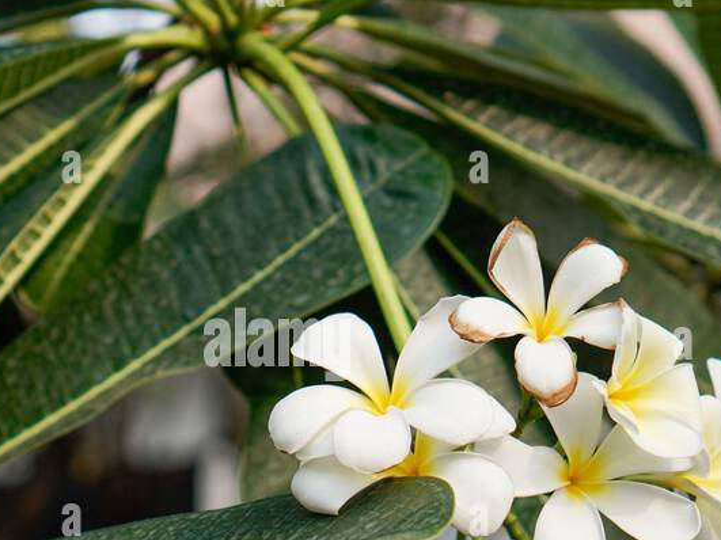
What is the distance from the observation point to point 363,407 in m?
0.58

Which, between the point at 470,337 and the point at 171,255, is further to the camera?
the point at 171,255

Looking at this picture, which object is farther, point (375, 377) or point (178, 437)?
point (178, 437)

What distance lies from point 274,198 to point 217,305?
0.08 meters

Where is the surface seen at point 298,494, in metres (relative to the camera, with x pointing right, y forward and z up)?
(-0.03, 0.57, -0.09)

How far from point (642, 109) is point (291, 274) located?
560 mm

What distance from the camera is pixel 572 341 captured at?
2.40 feet

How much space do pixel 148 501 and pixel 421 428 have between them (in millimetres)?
3403

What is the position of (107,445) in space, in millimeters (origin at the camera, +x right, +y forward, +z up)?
(-596, 3292, -414)

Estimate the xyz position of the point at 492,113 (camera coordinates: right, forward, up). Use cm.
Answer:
(9, 97, 10)

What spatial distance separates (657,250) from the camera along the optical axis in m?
1.20

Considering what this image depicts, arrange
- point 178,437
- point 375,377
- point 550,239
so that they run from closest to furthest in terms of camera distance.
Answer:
point 375,377, point 550,239, point 178,437

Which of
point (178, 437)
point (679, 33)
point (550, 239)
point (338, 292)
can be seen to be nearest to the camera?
point (338, 292)

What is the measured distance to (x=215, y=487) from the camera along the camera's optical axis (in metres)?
7.02

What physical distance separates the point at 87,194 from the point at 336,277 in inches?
8.6

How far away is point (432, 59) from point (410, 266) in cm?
22

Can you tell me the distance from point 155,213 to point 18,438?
61 cm

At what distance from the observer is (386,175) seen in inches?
33.1

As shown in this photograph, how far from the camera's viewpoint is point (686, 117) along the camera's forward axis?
4.54 feet

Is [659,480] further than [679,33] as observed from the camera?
No

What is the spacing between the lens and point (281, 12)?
3.15 ft

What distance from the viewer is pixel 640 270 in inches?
37.6

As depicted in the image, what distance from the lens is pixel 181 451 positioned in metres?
7.16
